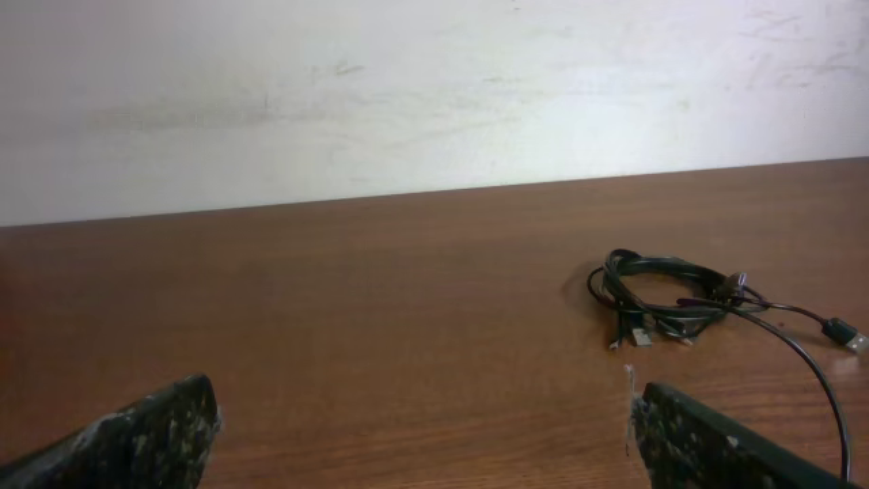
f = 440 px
Say whether the small plug near [837, 330] is less than 21 centimetres from the pincer tips.
Answer: No
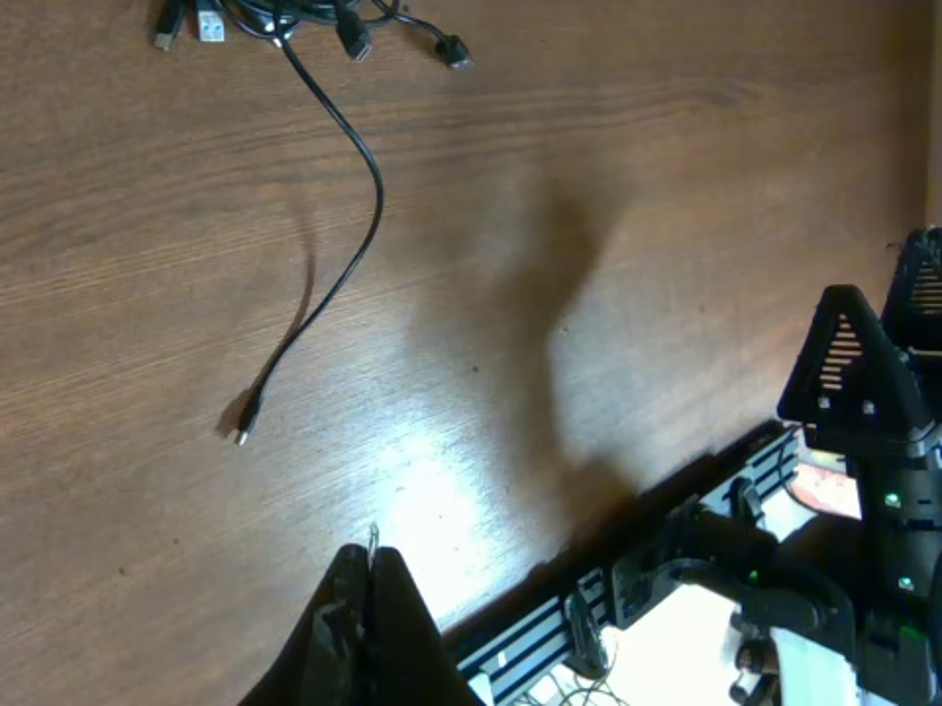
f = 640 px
Say whether the small plug near [452, 50] is less than 20 centimetres from the pincer tips.
Answer: No
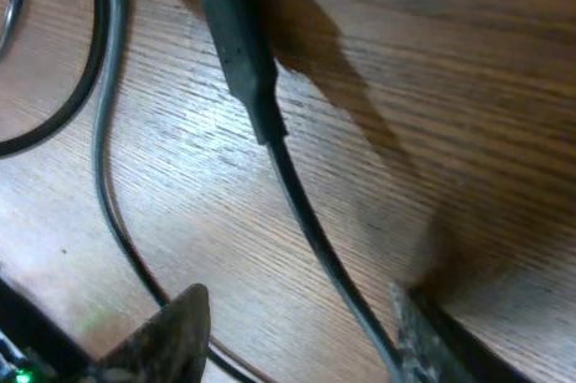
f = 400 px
Say whether the plug near [229, 6] is less than 20 centimetres from the pincer tips.
Answer: Yes
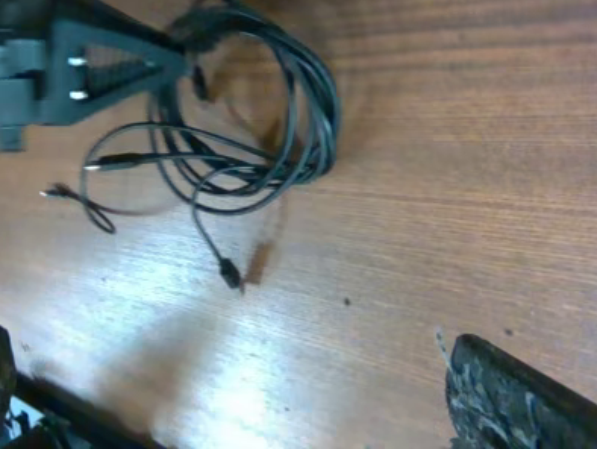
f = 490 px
Say whether the small plug near [231, 275] is less than 40 centimetres from the pincer tips.
Answer: Yes
